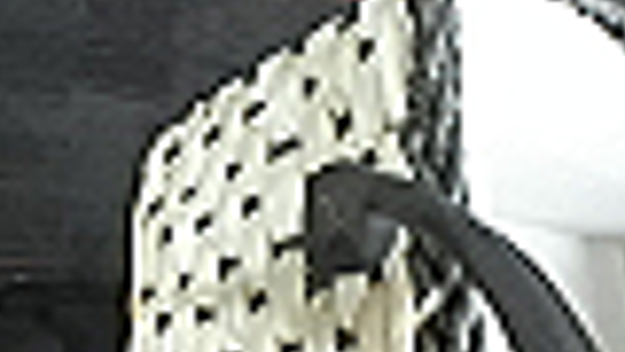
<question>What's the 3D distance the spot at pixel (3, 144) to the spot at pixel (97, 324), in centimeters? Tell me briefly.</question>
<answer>Straight-line distance, the spot at pixel (3, 144) to the spot at pixel (97, 324): 27.9 cm.</answer>
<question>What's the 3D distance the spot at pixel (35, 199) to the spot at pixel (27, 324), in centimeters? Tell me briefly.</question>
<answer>Straight-line distance, the spot at pixel (35, 199) to the spot at pixel (27, 324): 29.8 cm.</answer>
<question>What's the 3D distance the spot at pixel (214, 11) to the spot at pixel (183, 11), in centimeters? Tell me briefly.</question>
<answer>Straight-line distance, the spot at pixel (214, 11) to the spot at pixel (183, 11): 4.5 cm.</answer>
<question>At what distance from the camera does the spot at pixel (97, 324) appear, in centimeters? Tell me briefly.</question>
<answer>The estimated depth of the spot at pixel (97, 324) from the camera is 67.3 cm.</answer>
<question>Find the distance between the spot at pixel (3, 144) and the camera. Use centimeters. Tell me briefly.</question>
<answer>In this image, the depth of the spot at pixel (3, 144) is roughly 84.5 cm.</answer>
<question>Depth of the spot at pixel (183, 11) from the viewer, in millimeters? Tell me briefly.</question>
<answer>From the lens, the spot at pixel (183, 11) is about 977 mm away.</answer>
